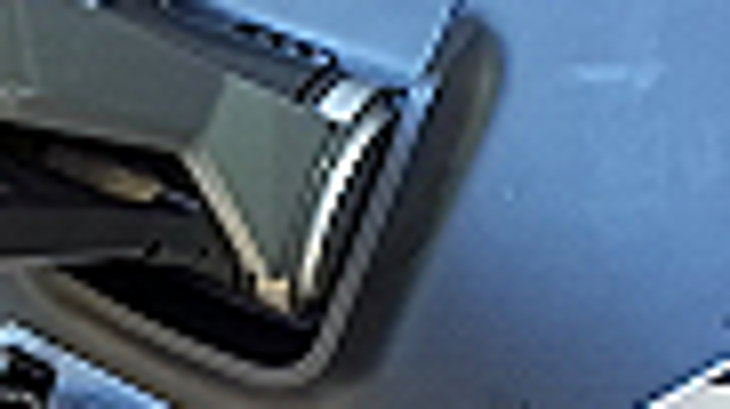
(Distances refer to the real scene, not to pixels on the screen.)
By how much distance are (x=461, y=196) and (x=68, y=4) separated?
0.26 meters

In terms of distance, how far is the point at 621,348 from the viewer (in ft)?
1.26

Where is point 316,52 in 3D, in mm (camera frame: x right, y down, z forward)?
(-30, -92, 440)

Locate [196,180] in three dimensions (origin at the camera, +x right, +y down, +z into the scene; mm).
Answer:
(-64, -9, 272)

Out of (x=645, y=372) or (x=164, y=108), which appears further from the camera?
(x=645, y=372)

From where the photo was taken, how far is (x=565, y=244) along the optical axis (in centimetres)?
38.9

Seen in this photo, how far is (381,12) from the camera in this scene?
0.43m

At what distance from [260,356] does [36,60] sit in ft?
0.85

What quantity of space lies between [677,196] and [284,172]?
8.12 inches

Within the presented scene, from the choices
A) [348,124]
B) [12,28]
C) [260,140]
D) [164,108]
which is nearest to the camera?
[12,28]

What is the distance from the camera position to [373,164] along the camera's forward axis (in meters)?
0.37

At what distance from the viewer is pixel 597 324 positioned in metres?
0.39

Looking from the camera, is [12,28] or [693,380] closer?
[12,28]

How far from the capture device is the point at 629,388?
1.256 feet

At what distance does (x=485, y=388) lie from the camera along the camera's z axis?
0.40m

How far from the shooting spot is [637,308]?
382 millimetres

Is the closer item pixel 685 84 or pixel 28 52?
pixel 28 52

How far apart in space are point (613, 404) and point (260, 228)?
0.21 metres

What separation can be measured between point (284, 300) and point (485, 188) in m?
0.12

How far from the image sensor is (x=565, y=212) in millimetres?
389

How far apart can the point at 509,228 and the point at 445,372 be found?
3.42 inches

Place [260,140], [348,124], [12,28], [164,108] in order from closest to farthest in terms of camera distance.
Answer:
[12,28] < [164,108] < [260,140] < [348,124]

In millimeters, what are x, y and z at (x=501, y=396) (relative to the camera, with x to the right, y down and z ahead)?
(74, 105, 394)
